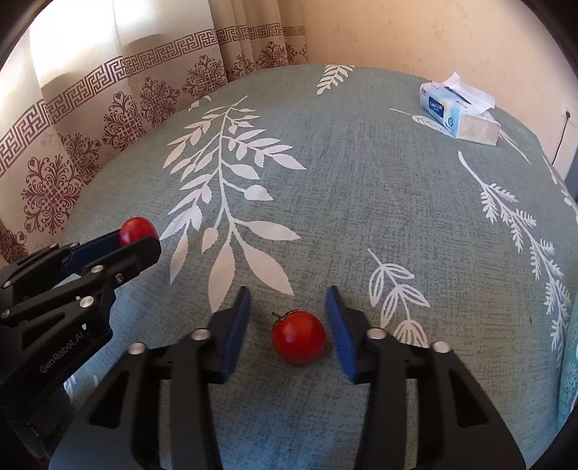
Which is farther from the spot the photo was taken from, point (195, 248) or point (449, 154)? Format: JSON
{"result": "point (449, 154)"}
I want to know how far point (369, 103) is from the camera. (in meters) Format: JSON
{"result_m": 0.281}
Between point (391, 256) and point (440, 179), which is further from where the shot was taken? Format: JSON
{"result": "point (440, 179)"}
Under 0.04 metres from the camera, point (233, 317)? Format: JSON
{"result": false}
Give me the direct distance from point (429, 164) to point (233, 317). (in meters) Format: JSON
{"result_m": 0.224}
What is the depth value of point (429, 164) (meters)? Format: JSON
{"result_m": 0.186}
